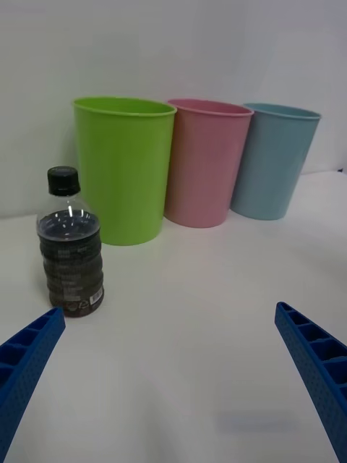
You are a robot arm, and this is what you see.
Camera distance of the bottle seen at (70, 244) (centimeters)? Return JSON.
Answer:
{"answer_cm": 30.0}
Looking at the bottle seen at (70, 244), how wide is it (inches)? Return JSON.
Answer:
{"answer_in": 2.4}
